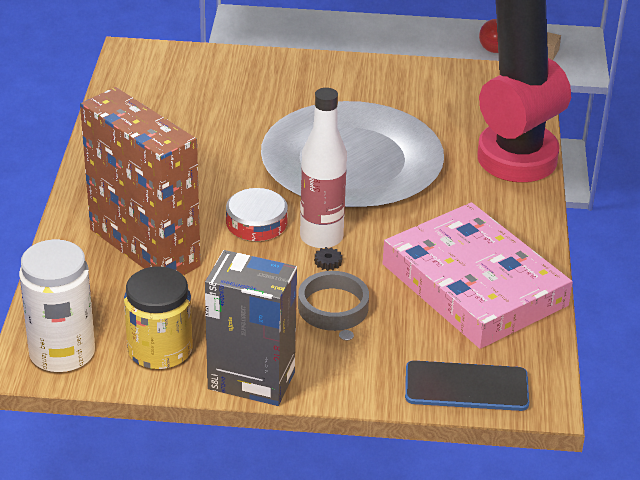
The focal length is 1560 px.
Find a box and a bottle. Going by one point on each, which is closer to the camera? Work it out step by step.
Box: pixel (250, 327), depth: about 182.2 cm
Bottle: pixel (323, 176), depth: about 205.6 cm
Depths: 182.2 < 205.6
Closer to the camera: box
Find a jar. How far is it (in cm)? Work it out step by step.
Position in the image: (158, 317)
Opposite edges: (155, 266), (160, 368)
Size in pixels = sqrt((160 - 155)^2 + (368 - 266)^2) = 102 px
Physical size: about 12.6 cm
Depth = focal length * physical size / size in pixels = 1560 * 12.6 / 102 = 192.7 cm
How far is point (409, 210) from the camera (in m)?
2.203
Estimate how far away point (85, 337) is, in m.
1.906
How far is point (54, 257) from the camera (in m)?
1.858
